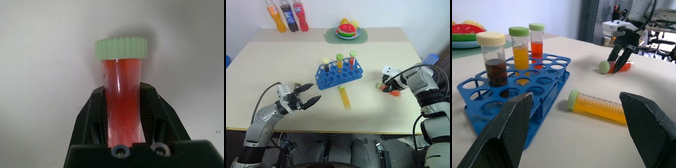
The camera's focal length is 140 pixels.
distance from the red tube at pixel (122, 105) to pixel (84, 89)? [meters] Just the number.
0.038

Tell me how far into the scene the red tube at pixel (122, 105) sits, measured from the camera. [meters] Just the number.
0.085

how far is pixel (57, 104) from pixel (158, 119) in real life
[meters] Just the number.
0.083

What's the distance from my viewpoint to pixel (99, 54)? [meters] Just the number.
0.083

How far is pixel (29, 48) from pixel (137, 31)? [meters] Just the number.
0.083

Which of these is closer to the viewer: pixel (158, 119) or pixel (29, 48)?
pixel (158, 119)

